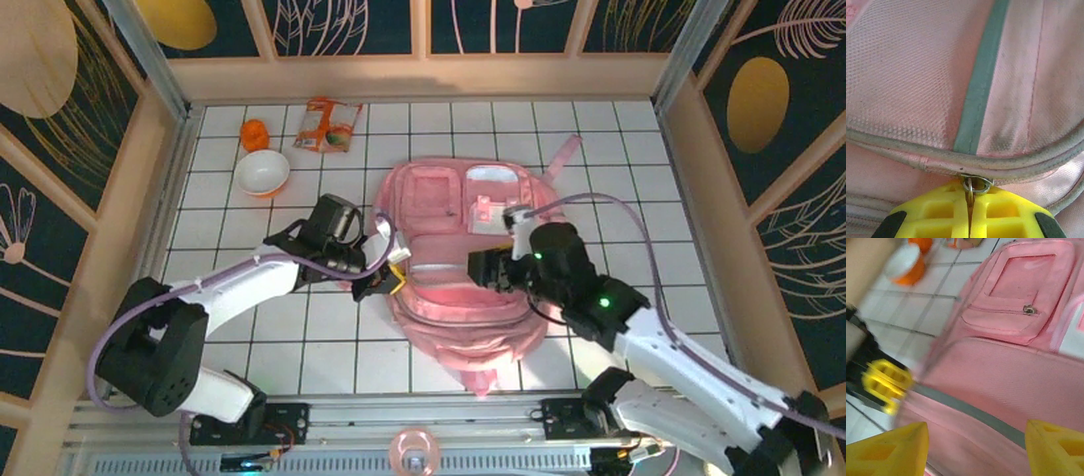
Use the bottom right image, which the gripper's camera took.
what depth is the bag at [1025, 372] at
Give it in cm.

about 18.5 cm

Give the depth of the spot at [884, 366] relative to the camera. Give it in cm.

about 21.8 cm

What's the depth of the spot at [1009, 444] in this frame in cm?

about 15.7 cm

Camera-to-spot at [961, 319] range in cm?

about 26.1 cm

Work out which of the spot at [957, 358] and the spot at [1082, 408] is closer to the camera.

the spot at [1082, 408]

